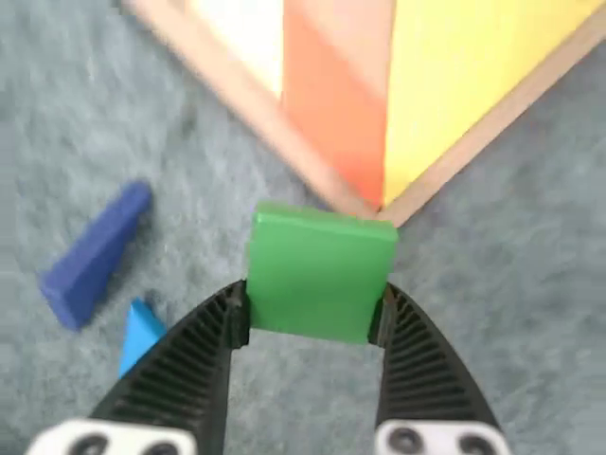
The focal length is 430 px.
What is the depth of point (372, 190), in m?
0.156
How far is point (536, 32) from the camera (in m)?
0.141
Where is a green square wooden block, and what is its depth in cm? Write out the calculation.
Pixel: (320, 275)
Endpoints: (248, 263), (385, 284)
Size in the image = √((385 − 248)² + (284 − 263)²) = 139 px
Real size ≈ 3.8 cm
Depth = focal length × real size / size in the image = 430 × 3.8 / 139 = 11.8 cm
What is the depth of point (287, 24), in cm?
14.2
